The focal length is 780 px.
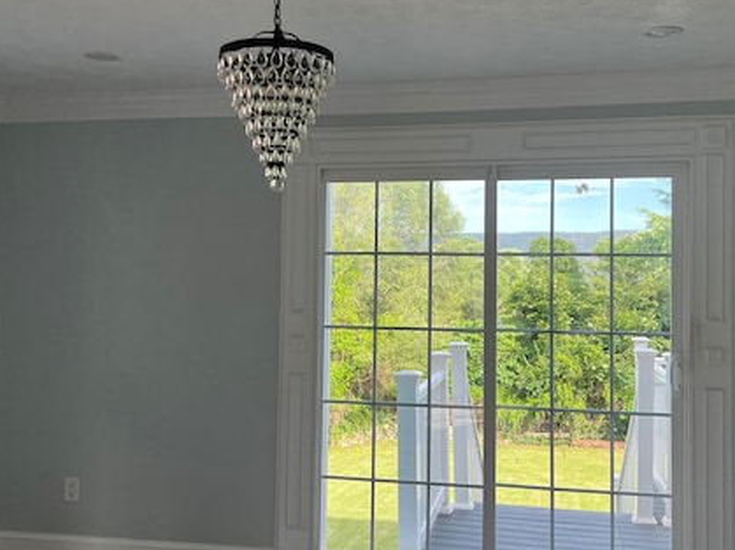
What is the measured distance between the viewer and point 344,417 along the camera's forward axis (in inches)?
160

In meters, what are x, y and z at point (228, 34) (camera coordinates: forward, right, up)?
(3.11, -0.55, 0.96)

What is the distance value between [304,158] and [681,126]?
1847mm

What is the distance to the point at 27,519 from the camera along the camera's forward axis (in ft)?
14.2

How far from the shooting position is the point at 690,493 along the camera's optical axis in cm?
364

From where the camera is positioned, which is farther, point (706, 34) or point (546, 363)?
point (546, 363)

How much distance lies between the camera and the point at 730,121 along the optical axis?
141 inches

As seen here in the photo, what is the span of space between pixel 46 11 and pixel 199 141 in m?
1.31

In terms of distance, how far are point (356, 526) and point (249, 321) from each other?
119cm

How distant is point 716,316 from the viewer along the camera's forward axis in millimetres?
3602

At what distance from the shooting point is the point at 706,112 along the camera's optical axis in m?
3.60

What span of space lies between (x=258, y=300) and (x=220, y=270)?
0.26 metres

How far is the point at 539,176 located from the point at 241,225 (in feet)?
5.07

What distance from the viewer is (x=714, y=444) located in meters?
3.59

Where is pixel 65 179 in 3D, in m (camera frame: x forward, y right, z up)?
(4.30, -1.65, 0.52)

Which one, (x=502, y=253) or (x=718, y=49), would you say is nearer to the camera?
(x=718, y=49)

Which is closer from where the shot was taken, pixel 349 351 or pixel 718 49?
pixel 718 49

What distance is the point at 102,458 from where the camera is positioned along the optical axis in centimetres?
423

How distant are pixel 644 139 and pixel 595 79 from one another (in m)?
0.37

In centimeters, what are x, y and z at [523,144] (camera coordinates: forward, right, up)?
(380, 77, 64)

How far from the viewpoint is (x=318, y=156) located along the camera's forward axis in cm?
401
